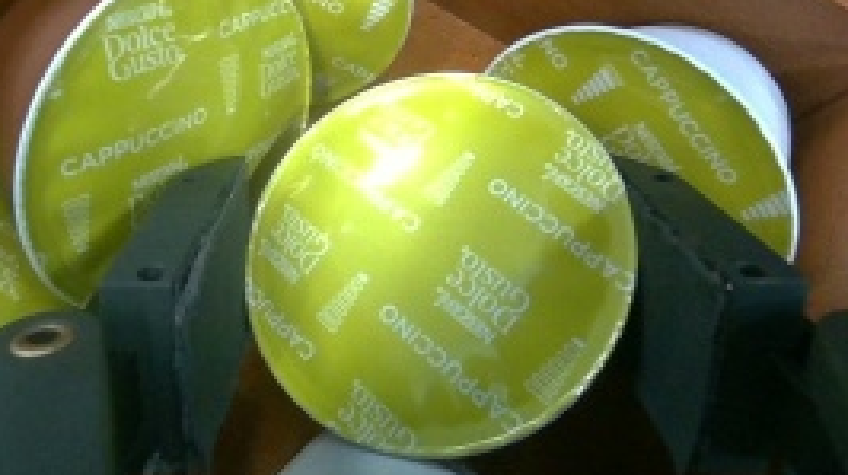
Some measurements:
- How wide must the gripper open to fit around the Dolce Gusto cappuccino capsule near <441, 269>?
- I'd say 0.044 m.
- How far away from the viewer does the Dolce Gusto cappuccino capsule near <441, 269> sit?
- It's 0.077 m away.
